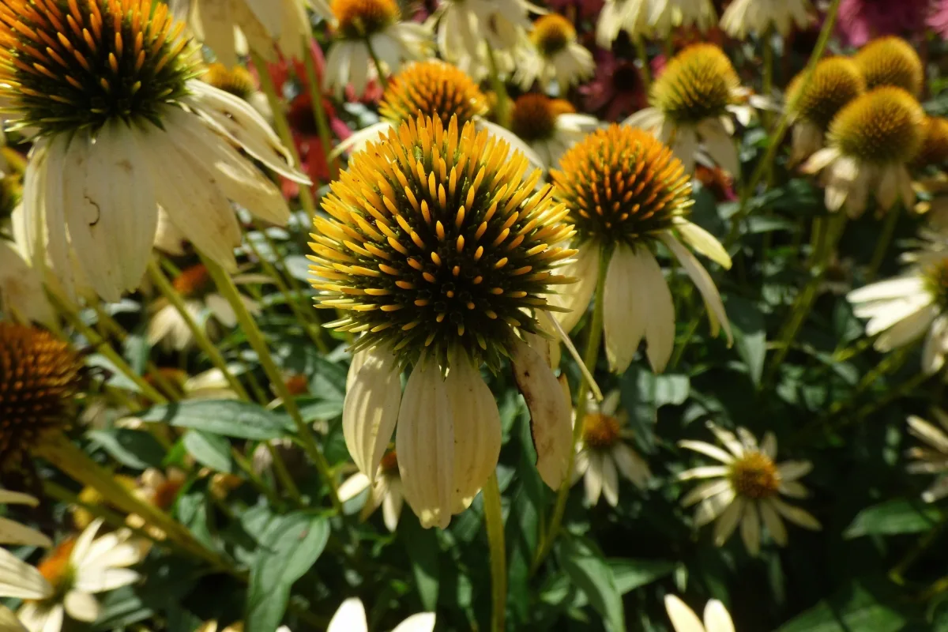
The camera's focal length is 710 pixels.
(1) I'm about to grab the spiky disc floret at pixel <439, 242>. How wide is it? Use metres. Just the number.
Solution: 0.042
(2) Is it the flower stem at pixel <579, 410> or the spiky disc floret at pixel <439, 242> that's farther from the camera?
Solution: flower stem
